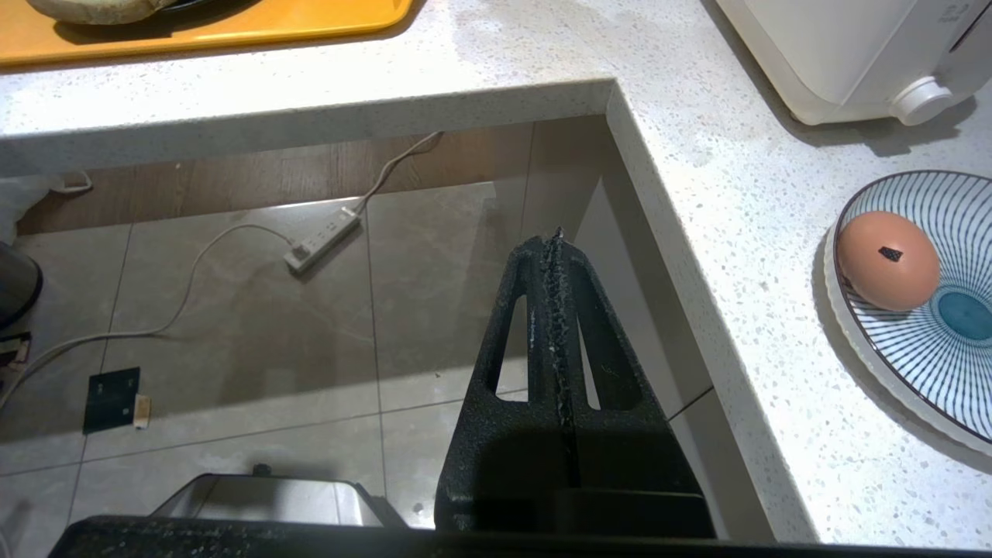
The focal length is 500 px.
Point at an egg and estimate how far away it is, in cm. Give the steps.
Position in the image: (886, 254)
Endpoints: (861, 295), (916, 226)
Span in the image = √((916 − 861)² + (295 − 226)²) = 88 px
Actual span ≈ 4.6 cm
Distance = focal length × actual span ÷ span in the image = 500 × 4.6 ÷ 88 = 26.1 cm
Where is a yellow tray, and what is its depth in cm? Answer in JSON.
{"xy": [39, 41], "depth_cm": 37.2}
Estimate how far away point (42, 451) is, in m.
1.044
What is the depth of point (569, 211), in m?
0.657
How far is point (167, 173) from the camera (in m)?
1.426
